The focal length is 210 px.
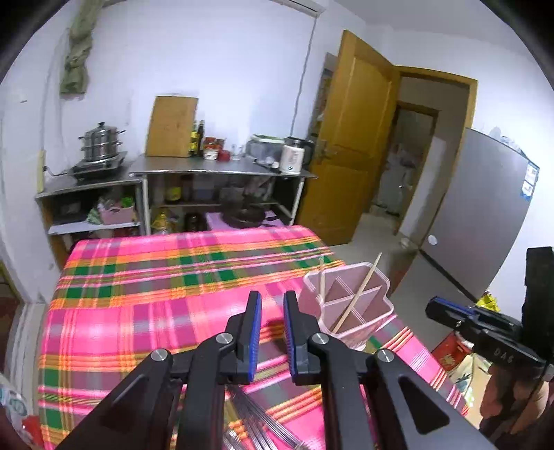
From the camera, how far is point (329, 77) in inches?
56.74

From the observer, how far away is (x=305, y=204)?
1.65 meters

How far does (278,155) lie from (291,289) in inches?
47.96

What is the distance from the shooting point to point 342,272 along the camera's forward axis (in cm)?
33.9

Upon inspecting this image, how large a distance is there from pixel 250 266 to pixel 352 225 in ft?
6.09

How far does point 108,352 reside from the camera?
0.759 ft

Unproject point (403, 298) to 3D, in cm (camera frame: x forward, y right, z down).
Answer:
(114.5, 82.5, 36.1)

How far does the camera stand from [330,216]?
6.146 ft

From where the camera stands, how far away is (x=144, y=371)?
0.06 m

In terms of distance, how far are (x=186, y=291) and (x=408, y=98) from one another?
3.60m

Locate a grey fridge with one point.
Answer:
(485, 215)

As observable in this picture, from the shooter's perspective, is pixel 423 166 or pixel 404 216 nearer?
pixel 423 166

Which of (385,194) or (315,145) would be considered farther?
(385,194)

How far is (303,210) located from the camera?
1683 mm

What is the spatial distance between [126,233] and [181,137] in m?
0.74

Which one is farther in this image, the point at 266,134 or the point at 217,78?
the point at 266,134

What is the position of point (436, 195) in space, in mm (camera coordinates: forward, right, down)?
(2186, 2160, -623)

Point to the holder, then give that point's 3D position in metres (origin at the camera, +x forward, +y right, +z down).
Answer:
(344, 303), at (0.300, 0.105, 0.093)

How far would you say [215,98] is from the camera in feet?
4.08
